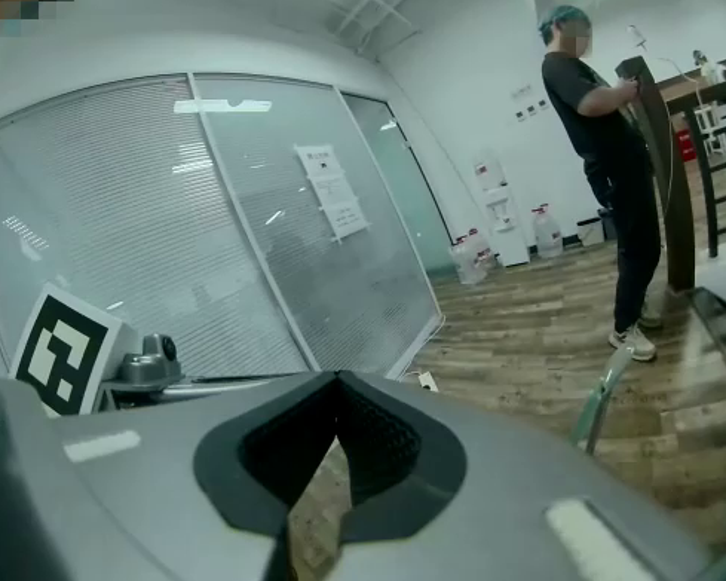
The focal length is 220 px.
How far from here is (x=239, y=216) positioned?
95.9 cm

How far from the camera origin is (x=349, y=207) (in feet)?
4.863

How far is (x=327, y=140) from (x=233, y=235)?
40.39 inches

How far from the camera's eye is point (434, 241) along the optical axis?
2741 mm

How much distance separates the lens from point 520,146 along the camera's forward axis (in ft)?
6.156

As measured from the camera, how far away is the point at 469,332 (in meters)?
1.720

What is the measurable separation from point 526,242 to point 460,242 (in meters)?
0.785

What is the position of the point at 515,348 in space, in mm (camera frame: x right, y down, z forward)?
(978, 387, 1308)

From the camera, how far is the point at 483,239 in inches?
101.08

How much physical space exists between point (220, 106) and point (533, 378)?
232.1 centimetres

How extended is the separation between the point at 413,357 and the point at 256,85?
2.317 meters

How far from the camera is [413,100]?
2232 mm

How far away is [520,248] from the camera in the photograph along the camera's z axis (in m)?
2.243

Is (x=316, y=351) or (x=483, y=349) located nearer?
(x=316, y=351)

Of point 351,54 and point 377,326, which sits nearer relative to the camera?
point 377,326

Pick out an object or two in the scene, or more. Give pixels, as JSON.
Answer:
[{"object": "green handle", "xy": [603, 400]}]

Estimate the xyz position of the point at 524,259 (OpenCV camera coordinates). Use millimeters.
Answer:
(1837, -306, 2260)

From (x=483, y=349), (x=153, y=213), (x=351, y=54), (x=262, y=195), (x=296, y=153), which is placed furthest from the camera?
(x=351, y=54)
